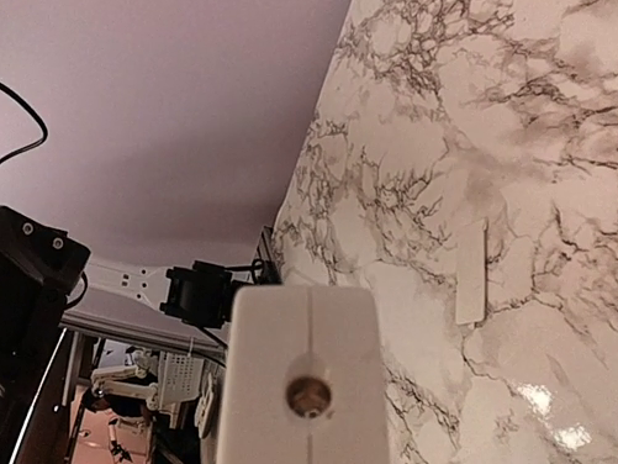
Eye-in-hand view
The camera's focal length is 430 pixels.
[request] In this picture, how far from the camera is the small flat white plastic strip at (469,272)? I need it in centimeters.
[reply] 24.4cm.
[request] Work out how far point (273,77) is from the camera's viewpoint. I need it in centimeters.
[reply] 67.4cm.
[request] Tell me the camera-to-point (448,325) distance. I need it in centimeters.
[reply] 25.4cm.
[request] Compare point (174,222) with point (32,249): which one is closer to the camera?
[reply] Point (32,249).
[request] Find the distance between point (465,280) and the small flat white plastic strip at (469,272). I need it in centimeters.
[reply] 0.6cm.
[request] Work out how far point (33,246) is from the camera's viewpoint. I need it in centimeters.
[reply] 20.9cm.
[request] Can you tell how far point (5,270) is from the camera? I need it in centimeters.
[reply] 20.7cm.
